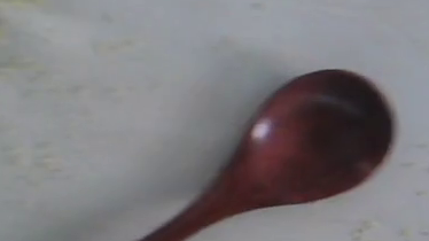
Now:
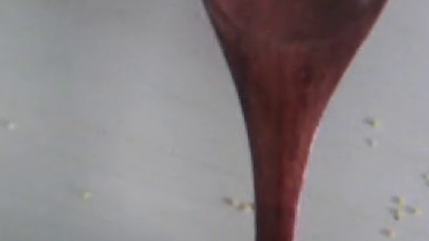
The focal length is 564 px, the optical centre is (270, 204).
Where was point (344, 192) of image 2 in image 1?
out of view
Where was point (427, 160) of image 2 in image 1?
[353, 223]
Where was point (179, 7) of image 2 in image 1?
[189, 145]
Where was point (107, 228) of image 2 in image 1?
out of view
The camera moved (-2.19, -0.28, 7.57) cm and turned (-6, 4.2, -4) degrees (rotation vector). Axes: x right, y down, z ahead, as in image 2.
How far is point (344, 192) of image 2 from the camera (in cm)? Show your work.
In image 1: out of view, so can't triangulate
Estimated depth ≈ 13.4 cm
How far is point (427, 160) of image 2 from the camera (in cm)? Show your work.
In image 1: (353, 223)
Lens distortion: small
With the camera's turn undone = (353, 223) rotated by (6, -4.2, 4) degrees = (312, 168)
Parallax in x = 312 - 427 = -115 px
Pixels from centre = 312 - 270 = 42 px
Depth = (focal length × move right - pixels from centre × move ahead) / parallax = (564 × (-2.19) - 42 × 7.57) / (-115) = (-1235.16 - 317.94) / (-115) = -1553.1 / (-115) = 13.5 cm
